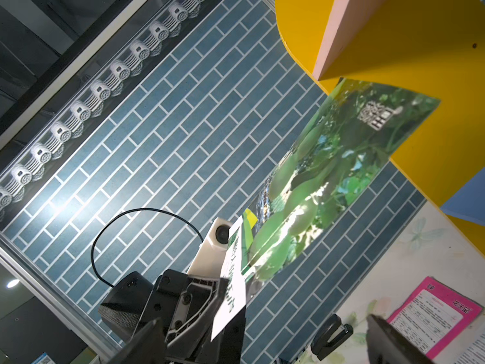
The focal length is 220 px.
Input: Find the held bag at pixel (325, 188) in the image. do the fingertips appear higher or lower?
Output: lower
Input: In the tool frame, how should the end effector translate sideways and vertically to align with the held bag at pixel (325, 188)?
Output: right: 1.3in, up: 1.6in
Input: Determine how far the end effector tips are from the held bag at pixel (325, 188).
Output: approximately 2.7in
